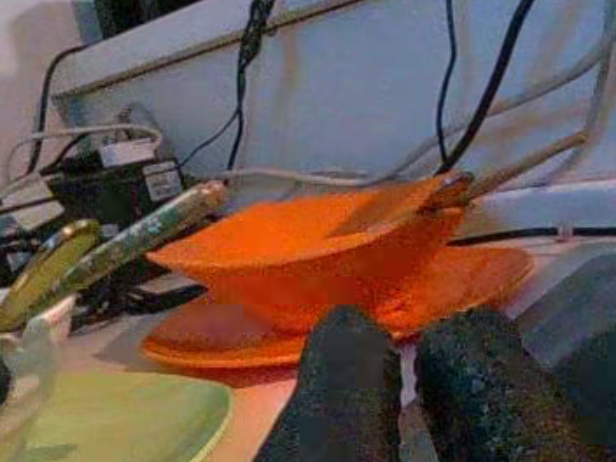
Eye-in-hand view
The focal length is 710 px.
Estimate depth: the orange bowl at <305, 254>.
Answer: around 33.1 cm
Can you tell me whether pixel <167, 125> or pixel <228, 431> is closer to the camera?
Answer: pixel <228, 431>
What distance is pixel <557, 30> from the camera at?
Answer: around 45.4 cm
Does pixel <205, 420> or pixel <611, 387> sit farther from the camera?
Answer: pixel <611, 387>
How far is pixel <480, 251> from me, looking through this camera?
Answer: around 40.3 cm
Say how far the orange bowl at <305, 254> is from pixel <557, 30>.
Answer: around 24.5 cm
